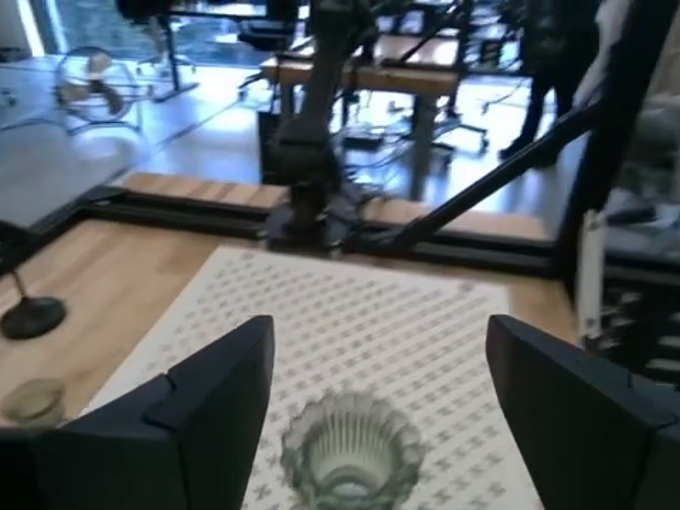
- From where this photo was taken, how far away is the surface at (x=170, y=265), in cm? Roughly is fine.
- Roughly 65cm
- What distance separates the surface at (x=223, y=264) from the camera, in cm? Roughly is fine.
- Roughly 37cm
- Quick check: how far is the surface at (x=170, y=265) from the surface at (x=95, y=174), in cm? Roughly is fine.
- Roughly 286cm
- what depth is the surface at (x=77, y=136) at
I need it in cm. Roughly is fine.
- Roughly 372cm
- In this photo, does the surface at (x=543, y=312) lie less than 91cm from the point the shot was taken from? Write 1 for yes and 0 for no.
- 1
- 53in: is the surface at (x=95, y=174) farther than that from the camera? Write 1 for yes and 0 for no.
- 1
